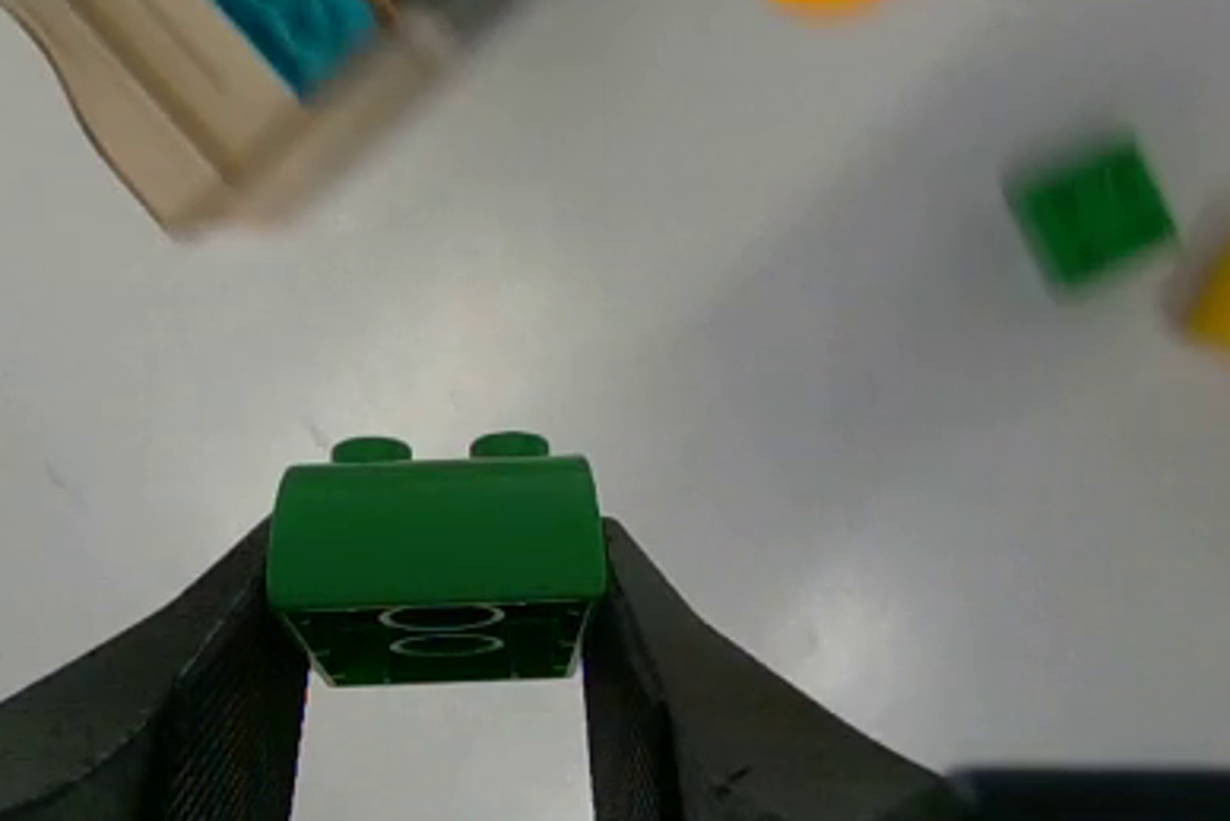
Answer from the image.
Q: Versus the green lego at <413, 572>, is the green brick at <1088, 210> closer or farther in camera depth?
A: farther
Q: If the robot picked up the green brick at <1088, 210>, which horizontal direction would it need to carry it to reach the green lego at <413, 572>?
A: left
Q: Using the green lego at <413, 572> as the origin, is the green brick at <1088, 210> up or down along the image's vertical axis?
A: up
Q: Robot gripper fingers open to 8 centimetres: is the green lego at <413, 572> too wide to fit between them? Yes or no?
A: no
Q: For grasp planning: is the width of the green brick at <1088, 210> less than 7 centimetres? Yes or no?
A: yes
